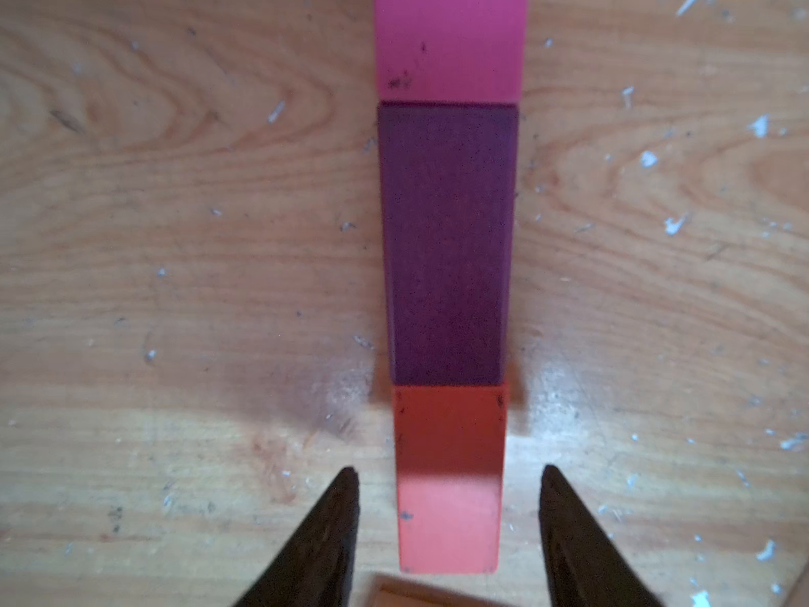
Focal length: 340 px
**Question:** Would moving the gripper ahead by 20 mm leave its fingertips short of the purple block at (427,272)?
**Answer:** no

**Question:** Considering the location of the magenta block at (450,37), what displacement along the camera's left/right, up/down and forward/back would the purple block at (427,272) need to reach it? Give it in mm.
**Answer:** right by 5; up by 41; back by 11

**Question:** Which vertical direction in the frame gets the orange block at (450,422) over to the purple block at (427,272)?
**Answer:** up

